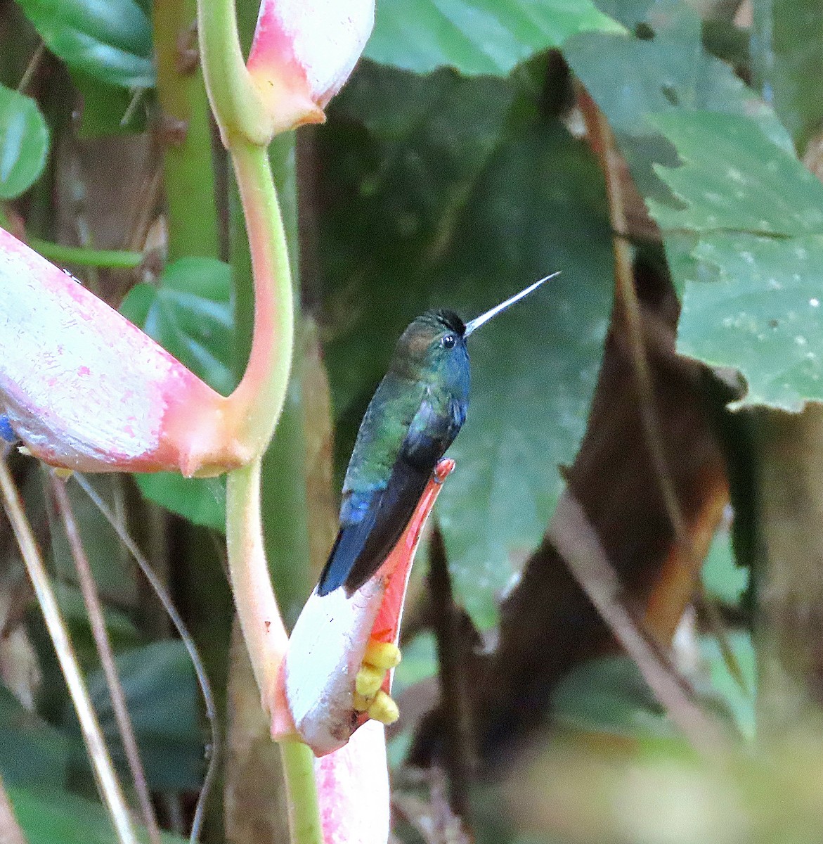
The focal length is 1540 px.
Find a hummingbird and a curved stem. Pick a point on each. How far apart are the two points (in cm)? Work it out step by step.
Hummingbird: pixel (403, 439), depth ≈ 40.7 cm
Curved stem: pixel (269, 303), depth ≈ 41.5 cm
Gap in the image plane ≈ 5.2 cm
Depth gap = 41.5 − 40.7 = 0.8 cm
Straight-line distance = √(gap in the image plane² + depth gap²) = √(5.2² + 0.8²) = 5.3 cm
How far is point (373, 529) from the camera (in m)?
0.39
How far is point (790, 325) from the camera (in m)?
0.59
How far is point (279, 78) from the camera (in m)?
0.42
